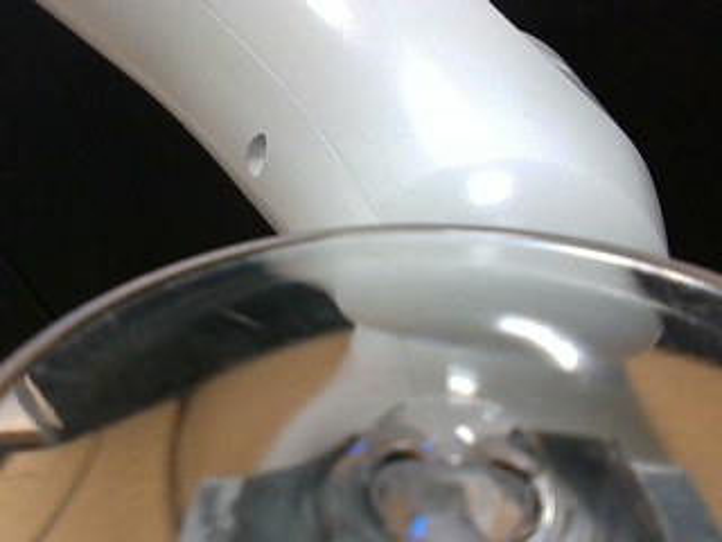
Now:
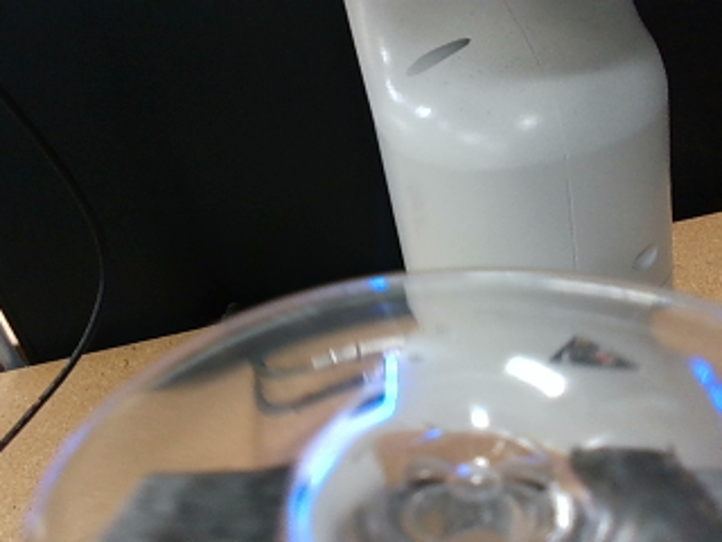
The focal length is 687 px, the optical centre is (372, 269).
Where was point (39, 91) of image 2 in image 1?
[71, 210]
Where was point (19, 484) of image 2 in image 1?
out of view
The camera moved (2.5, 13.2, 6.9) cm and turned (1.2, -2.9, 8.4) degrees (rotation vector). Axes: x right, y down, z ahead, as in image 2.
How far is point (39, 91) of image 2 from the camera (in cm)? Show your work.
Same point in image 1: (71, 210)
Lens distortion: small
With the camera's turn undone = (71, 210) rotated by (-1.2, 2.9, -8.4) degrees = (108, 267)
Shift in y = 267 - 91 = 176 px
Pixels from centre = 267 - 269 = -2 px
Depth = (focal length * move down - pixels from centre * move ahead) / shift = (687 * 13.2 - (-2) * 6.9) / 176 = (9068.4 - (-13.8)) / 176 = 9082.2 / 176 = 51.6 cm
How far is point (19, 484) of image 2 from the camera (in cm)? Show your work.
Same point in image 1: out of view, so can't triangulate
Estimated depth ≈ 48.3 cm
